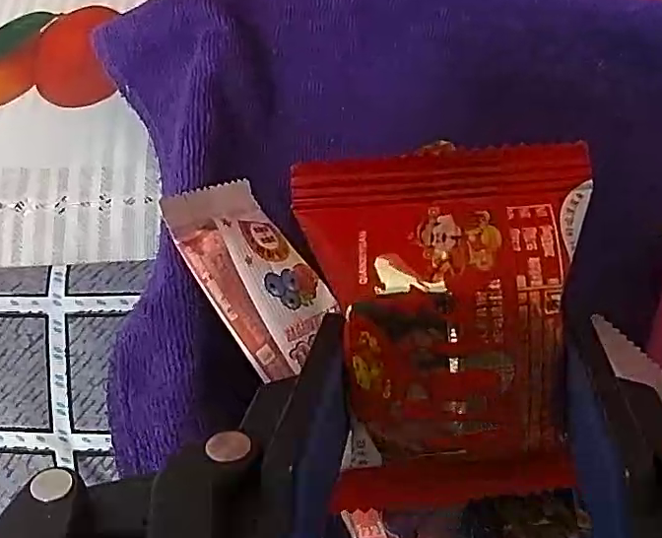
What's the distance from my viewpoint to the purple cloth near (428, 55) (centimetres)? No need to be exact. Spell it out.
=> Nineteen centimetres
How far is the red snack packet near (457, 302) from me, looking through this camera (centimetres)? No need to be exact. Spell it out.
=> Eleven centimetres
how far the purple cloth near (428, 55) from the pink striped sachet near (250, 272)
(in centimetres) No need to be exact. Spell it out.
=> Ten centimetres
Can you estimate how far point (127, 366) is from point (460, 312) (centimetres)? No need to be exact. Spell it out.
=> Eight centimetres
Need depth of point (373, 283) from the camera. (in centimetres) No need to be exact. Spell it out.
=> Eleven centimetres
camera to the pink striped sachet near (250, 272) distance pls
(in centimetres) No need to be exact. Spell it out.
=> Thirteen centimetres
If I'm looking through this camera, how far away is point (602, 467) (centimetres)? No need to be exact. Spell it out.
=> Eight centimetres
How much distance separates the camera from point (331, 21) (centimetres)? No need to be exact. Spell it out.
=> Eighteen centimetres
